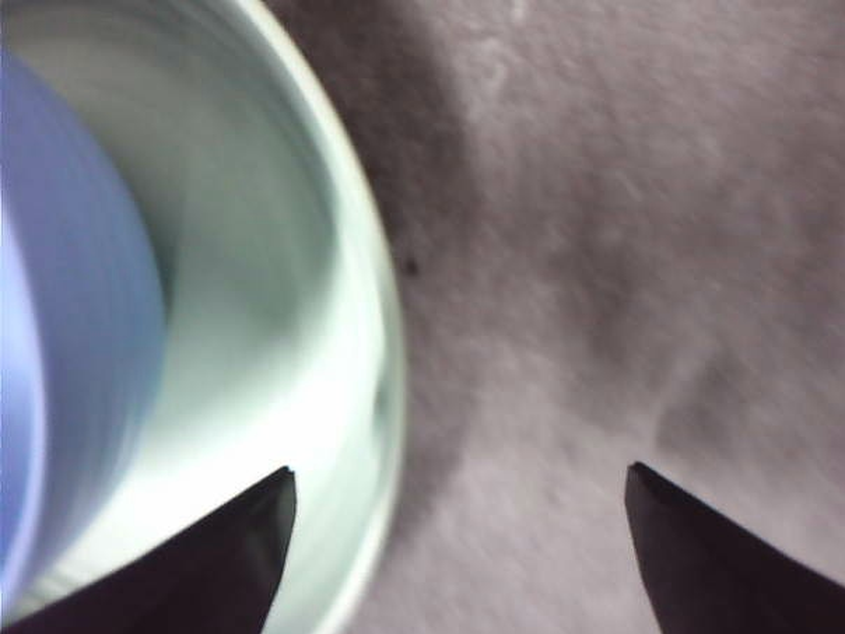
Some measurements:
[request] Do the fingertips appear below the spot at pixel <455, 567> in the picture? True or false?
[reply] false
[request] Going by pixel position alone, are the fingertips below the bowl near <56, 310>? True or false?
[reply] true
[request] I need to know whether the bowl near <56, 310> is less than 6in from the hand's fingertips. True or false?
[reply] true
